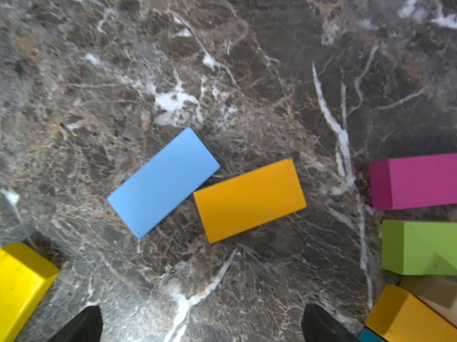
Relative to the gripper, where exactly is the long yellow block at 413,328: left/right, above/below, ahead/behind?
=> Right by 12.6 cm, down by 3.5 cm and forward by 1.8 cm
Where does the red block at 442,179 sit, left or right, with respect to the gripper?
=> Right
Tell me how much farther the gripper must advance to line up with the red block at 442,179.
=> 5.7 cm
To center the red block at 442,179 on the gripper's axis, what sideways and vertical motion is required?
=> Right by 14.5 cm and up by 3.8 cm
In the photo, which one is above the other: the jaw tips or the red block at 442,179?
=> The red block at 442,179
